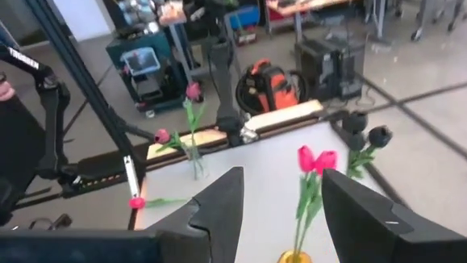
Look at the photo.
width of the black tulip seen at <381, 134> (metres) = 0.04
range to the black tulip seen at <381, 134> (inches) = 18
